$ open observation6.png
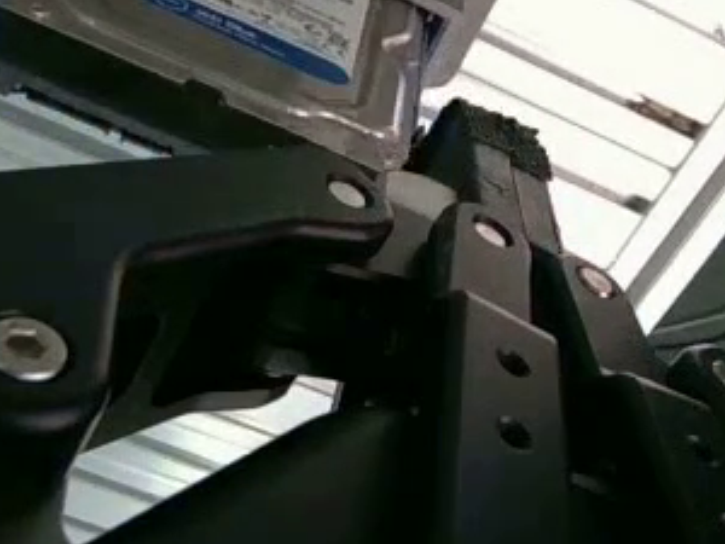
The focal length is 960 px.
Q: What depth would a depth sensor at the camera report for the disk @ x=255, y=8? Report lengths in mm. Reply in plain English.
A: About 263 millimeters from the camera.
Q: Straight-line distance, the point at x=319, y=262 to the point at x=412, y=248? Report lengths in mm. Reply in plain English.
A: About 16 millimeters apart.
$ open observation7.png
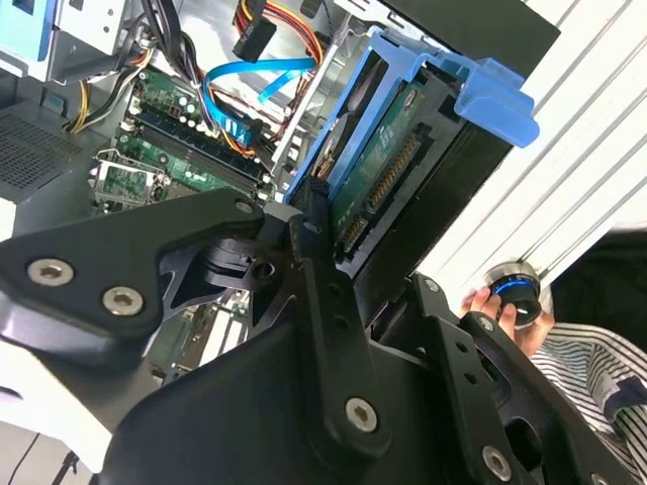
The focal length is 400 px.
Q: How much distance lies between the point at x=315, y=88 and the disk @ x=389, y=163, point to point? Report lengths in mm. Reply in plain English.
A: About 171 millimeters, straight-line.
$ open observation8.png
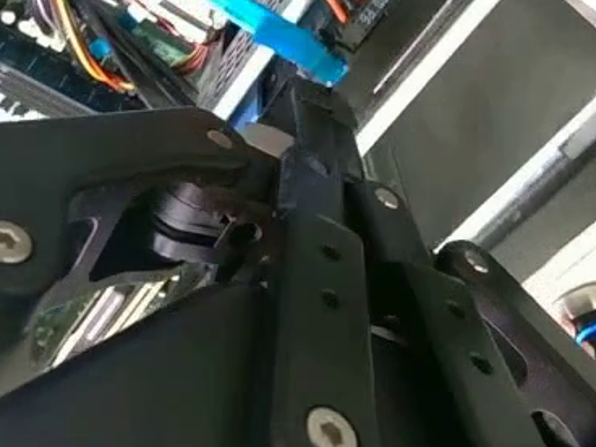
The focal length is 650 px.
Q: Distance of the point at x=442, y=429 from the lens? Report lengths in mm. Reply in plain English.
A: Somewhere near 82 millimeters.
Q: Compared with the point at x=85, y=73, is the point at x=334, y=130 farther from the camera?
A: No.
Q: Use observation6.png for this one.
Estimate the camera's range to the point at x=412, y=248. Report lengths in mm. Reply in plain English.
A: 119 millimeters or so.
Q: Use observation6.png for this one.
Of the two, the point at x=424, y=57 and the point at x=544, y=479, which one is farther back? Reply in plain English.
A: That would be the point at x=424, y=57.
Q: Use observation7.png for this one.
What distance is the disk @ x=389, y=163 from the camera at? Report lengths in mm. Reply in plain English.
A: Around 113 millimeters.
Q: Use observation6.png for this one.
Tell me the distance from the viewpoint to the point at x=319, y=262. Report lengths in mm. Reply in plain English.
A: Estimated at 107 millimeters.
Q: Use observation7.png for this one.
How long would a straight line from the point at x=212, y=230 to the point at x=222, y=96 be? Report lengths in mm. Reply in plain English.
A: I'd say 293 millimeters.
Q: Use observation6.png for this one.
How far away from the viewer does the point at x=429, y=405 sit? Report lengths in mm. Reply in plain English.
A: Depth: 89 millimeters.
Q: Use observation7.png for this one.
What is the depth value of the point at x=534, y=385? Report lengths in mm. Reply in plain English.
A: That's 97 millimeters.
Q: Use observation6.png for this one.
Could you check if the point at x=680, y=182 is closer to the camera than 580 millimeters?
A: Yes.
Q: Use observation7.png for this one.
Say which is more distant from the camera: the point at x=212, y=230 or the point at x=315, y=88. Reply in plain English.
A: I'd go with the point at x=315, y=88.
